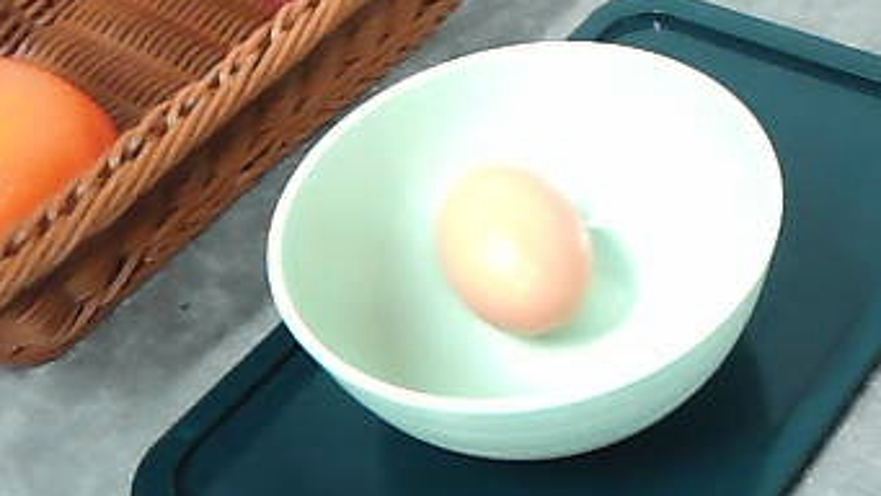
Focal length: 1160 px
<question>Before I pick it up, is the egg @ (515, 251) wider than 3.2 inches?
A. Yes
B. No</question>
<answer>B</answer>
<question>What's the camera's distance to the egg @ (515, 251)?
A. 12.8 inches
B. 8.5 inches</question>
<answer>A</answer>
